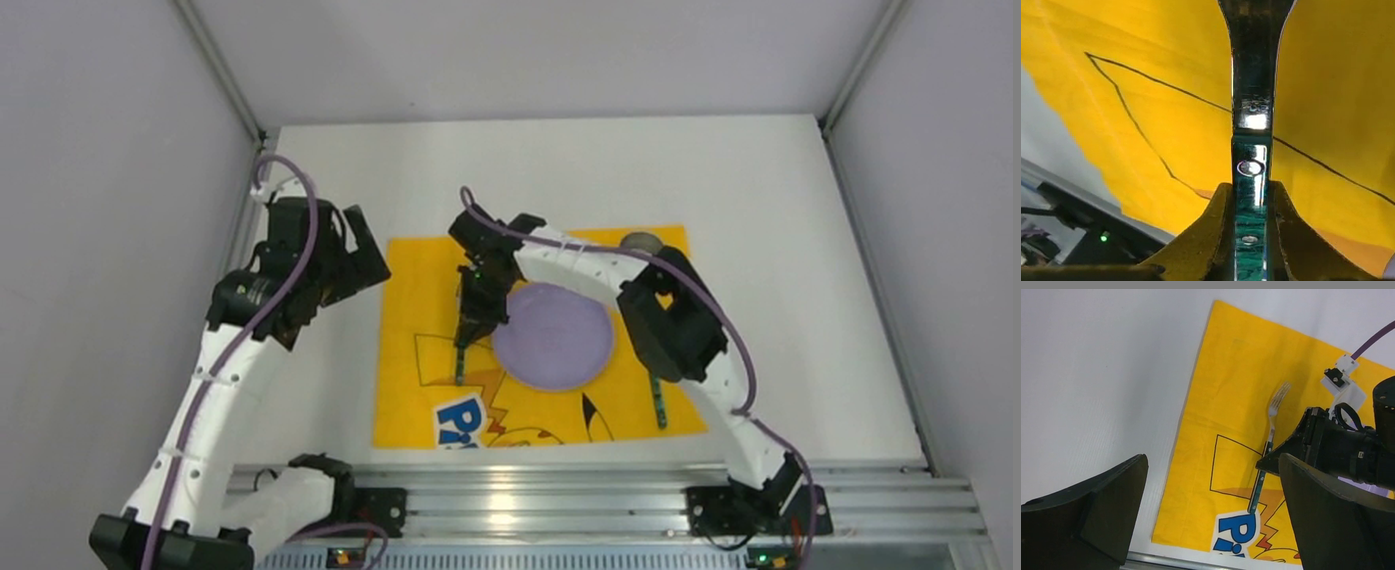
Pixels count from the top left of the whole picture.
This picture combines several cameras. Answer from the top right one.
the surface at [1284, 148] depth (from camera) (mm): 145
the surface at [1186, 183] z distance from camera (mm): 225
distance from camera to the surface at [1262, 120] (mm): 109
